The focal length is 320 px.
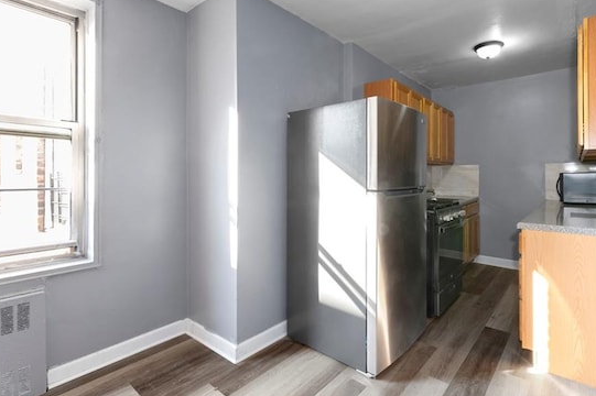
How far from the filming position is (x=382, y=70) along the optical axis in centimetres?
364

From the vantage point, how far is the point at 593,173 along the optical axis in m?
3.15

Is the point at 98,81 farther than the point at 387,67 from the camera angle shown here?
No

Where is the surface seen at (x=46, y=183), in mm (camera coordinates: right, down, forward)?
(-1596, -94, 2185)

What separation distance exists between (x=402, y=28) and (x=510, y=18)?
2.80 feet

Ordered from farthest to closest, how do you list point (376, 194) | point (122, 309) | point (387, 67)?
point (387, 67), point (122, 309), point (376, 194)

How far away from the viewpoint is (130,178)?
2343mm

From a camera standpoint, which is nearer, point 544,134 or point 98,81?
point 98,81

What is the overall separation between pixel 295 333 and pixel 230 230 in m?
0.94

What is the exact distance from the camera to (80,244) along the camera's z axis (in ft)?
7.46

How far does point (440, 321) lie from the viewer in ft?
8.88

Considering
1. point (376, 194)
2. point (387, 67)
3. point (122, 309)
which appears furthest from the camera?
point (387, 67)

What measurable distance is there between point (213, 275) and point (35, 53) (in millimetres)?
1804

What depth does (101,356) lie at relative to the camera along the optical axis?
221cm

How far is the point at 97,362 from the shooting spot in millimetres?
2193

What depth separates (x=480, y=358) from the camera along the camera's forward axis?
2127 mm

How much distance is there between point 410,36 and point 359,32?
49 centimetres

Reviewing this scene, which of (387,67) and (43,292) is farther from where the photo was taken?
(387,67)

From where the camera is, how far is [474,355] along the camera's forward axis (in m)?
2.16

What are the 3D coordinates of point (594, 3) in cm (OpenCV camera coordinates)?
(222, -145, 230)

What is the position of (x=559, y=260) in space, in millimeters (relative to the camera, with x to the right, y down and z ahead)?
(1568, 373, 1850)

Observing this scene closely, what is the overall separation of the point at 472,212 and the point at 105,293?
4.08 metres

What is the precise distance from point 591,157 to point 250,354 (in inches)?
141
